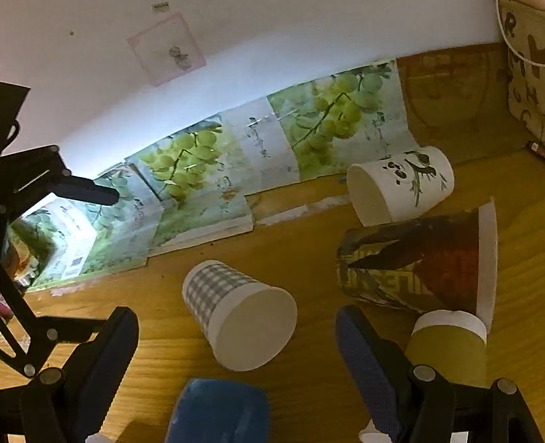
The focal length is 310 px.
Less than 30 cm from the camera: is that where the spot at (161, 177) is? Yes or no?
No
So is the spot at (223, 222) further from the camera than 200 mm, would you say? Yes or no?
Yes
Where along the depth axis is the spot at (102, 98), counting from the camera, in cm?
32.9
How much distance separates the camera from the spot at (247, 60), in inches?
12.2
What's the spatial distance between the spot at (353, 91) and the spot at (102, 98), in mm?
304
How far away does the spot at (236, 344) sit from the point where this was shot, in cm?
21.2
